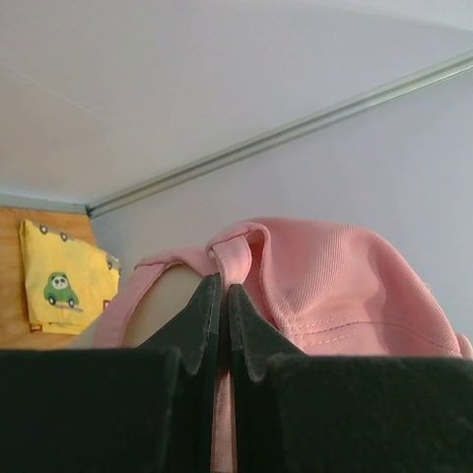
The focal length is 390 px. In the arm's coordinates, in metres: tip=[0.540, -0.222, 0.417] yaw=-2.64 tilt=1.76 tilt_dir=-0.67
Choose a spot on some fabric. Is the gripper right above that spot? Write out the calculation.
Fabric: pixel (332, 285)
Where the gripper would land: (158, 313)
Offset right in the picture ~ 0.027 m
Offset up in the picture ~ 0.016 m
Picture right, in the arm's axes = (cos(yaw), sin(yaw)) = (cos(-2.64), sin(-2.64)) = (-0.877, -0.481)
Picture up, in the arm's axes = (-sin(yaw), cos(yaw)) = (0.481, -0.877)
Move = offset right * picture right + offset up * picture up = 0.027 * (-0.877, -0.481) + 0.016 * (0.481, -0.877) = (-0.016, -0.027) m
Goal = tip + move = (0.540, -0.222) + (-0.016, -0.027) = (0.524, -0.249) m
Length of the move = sqrt((-0.016)**2 + (-0.027)**2) = 0.031 m
Lined up (within 0.02 m)? 0.031 >= 0.02, so no
